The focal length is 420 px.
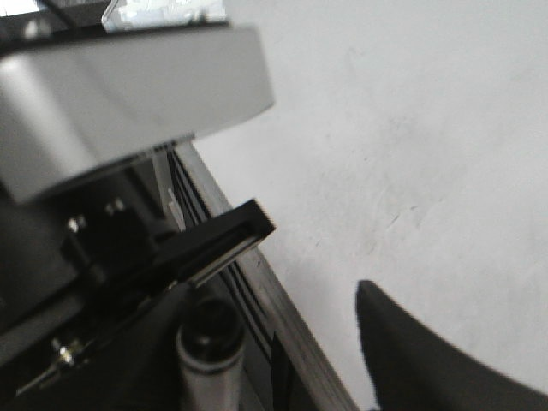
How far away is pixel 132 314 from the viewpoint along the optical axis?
13.2 cm

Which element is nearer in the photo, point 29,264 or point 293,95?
point 29,264

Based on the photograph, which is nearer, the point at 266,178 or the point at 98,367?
the point at 98,367

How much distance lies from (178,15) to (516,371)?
20.08 inches

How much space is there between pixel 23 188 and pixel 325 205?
0.215 meters

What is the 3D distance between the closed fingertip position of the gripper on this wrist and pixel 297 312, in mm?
162

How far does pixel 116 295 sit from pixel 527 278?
17.6cm

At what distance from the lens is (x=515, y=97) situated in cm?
22.5

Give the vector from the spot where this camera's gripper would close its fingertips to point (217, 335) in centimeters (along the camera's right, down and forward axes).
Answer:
(-1.4, -0.1, -2.2)

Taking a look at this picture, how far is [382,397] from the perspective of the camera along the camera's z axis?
9.6 cm

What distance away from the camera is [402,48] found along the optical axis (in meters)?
0.284

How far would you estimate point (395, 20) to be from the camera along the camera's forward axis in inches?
11.61

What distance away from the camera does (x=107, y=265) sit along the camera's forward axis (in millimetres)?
117

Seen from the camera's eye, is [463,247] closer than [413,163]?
Yes

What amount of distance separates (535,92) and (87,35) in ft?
0.719

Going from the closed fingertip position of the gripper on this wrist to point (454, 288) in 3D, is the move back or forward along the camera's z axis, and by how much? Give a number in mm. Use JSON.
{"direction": "forward", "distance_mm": 97}

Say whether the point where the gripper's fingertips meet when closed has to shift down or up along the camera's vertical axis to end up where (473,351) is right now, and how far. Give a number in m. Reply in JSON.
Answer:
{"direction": "down", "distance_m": 0.041}

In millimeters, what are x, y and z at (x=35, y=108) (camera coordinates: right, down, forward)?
(-45, -16, 78)

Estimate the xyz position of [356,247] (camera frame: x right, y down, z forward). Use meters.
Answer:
(0.049, 0.031, 0.261)

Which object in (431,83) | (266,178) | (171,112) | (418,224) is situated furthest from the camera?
(266,178)

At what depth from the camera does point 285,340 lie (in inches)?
10.53

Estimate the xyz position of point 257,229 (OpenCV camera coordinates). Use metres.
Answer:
(-0.009, 0.014, 0.179)

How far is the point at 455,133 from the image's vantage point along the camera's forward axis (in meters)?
0.241

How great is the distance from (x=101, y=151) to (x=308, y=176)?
228mm

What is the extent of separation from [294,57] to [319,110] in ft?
0.226

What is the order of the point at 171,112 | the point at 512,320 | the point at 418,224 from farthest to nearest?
the point at 418,224 > the point at 512,320 > the point at 171,112

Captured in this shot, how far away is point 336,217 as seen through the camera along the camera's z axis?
0.278 metres
